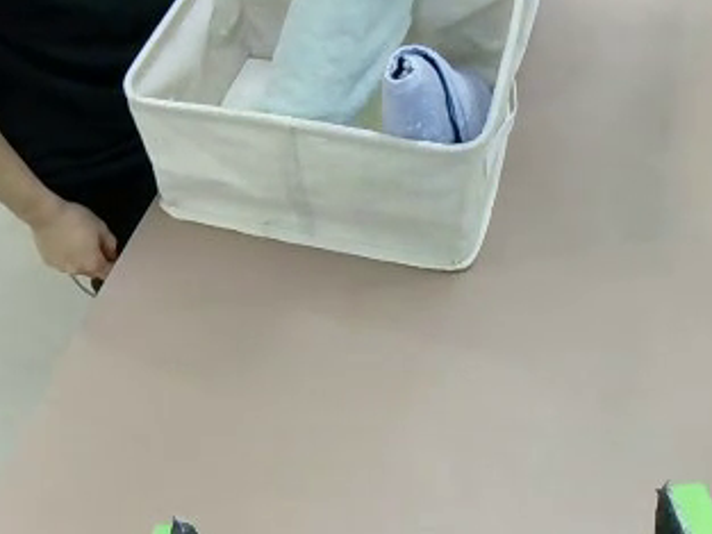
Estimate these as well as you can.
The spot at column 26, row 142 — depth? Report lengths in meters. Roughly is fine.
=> About 0.84 m
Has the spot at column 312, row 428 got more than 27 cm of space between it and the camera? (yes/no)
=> Yes
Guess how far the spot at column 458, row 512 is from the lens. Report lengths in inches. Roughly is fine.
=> About 22 in
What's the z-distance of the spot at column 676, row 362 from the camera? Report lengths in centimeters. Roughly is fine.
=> About 61 cm
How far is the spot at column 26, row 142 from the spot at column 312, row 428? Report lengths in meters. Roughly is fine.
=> About 0.48 m
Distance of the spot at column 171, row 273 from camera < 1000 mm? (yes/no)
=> Yes
